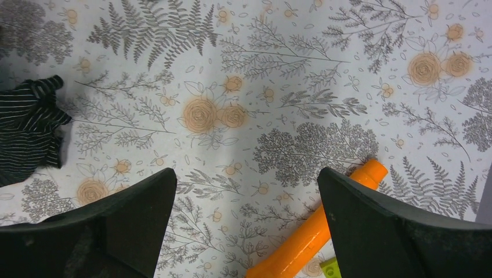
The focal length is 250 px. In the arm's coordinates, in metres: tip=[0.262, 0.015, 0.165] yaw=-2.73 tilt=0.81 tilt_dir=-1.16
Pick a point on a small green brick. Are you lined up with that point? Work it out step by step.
Small green brick: pixel (328, 266)
Spot straight below the gripper: (249, 147)
Offset right in the picture ≈ 0.100 m
Offset up in the picture ≈ -0.153 m
Picture right, in the arm's axes = (cos(yaw), sin(yaw)) = (cos(-2.73), sin(-2.73)) = (-0.916, -0.400)
Picture up, in the arm's axes = (-sin(yaw), cos(yaw)) = (0.400, -0.916)
Move = offset right * picture right + offset up * picture up = 0.100 * (-0.916, -0.400) + (-0.153) * (0.400, -0.916) = (-0.153, 0.100) m
New position = tip + move = (0.262, 0.015) + (-0.153, 0.100) = (0.109, 0.115) m
Distance to move = sqrt((-0.153)^2 + 0.100^2) = 0.183 m
Lined up (within 0.02 m)? 0.183 >= 0.02, so no
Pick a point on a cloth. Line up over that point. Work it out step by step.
Cloth: pixel (31, 116)
Spot straight below the gripper: (249, 147)
Offset right in the picture ≈ -0.257 m
Offset up in the picture ≈ 0.041 m
Picture right, in the arm's axes = (cos(yaw), sin(yaw)) = (cos(-2.73), sin(-2.73)) = (-0.916, -0.400)
Picture up, in the arm's axes = (-sin(yaw), cos(yaw)) = (0.400, -0.916)
Move = offset right * picture right + offset up * picture up = -0.257 * (-0.916, -0.400) + 0.041 * (0.400, -0.916) = (0.252, 0.065) m
New position = tip + move = (0.262, 0.015) + (0.252, 0.065) = (0.514, 0.080) m
Distance to move = sqrt(0.252^2 + 0.065^2) = 0.260 m
Lined up before moving (within 0.02 m)? 0.260 >= 0.02, so no
